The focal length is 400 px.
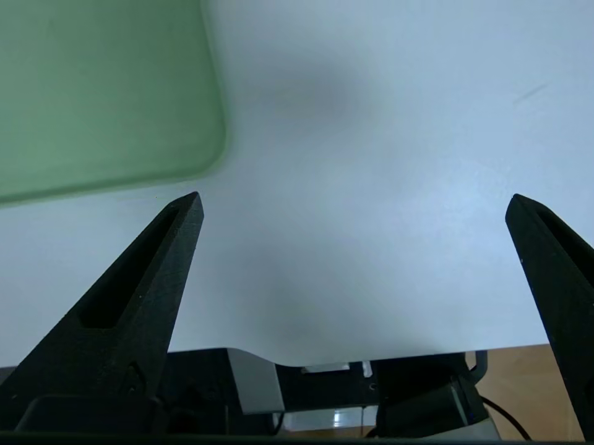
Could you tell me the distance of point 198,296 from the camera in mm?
324

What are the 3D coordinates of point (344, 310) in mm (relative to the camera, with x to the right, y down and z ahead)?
(37, 69, 312)

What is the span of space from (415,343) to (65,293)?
28.8 cm

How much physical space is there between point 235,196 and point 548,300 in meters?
0.23

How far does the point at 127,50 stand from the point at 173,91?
0.132 ft

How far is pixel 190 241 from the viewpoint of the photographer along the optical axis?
0.369ft

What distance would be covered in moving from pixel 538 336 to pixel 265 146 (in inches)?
9.94

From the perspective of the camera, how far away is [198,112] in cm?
28.2

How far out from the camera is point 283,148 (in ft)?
0.93

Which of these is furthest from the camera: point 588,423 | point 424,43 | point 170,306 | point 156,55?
point 156,55

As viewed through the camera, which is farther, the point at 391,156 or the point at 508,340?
the point at 508,340

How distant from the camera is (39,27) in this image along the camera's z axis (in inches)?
10.97

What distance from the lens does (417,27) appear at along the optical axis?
9.91 inches

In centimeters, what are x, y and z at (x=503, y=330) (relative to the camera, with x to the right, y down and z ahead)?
(16.0, 8.4, 30.1)

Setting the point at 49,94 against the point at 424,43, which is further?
the point at 49,94

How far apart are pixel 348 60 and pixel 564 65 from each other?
0.452 feet

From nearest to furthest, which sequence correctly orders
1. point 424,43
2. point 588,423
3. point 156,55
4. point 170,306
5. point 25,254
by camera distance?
point 588,423, point 170,306, point 424,43, point 156,55, point 25,254

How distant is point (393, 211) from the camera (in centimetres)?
28.6

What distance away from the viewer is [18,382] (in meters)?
0.07

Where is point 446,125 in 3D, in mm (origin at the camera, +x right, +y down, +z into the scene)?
(101, -66, 265)

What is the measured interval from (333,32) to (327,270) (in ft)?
0.55

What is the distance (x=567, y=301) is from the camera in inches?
3.30

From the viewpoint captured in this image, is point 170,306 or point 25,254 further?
point 25,254
